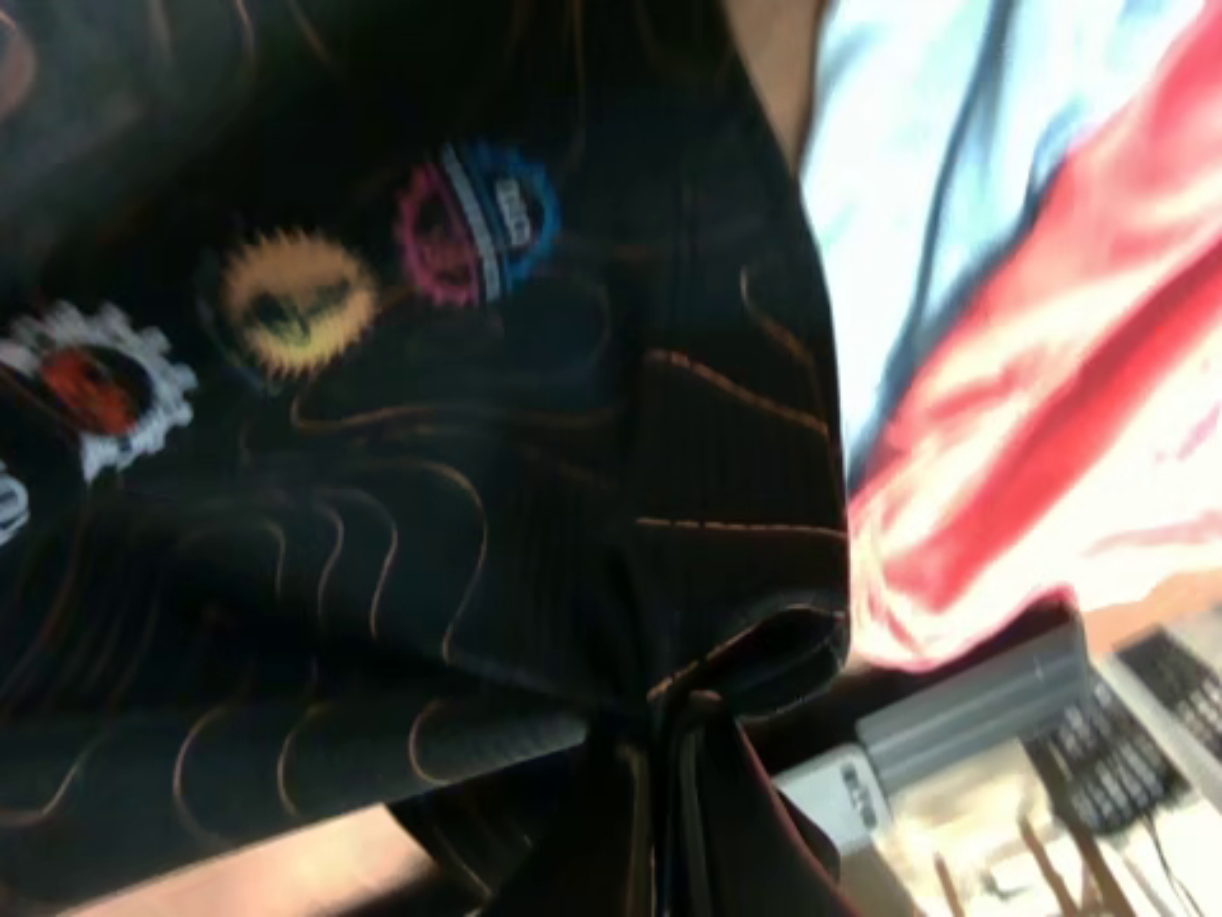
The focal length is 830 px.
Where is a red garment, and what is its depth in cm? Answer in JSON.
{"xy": [1190, 406], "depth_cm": 29.5}
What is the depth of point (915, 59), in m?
0.21
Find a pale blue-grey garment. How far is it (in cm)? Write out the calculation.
Position in the image: (963, 85)
Opposite edges: (817, 86), (1020, 235)
Apparent size = √((1020 − 817)² + (235 − 86)²) = 252 px
Real size ≈ 7.0 cm
Distance = focal length × real size / apparent size = 830 × 7.0 / 252 = 23.1 cm
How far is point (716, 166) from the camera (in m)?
0.21
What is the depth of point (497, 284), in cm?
21.7
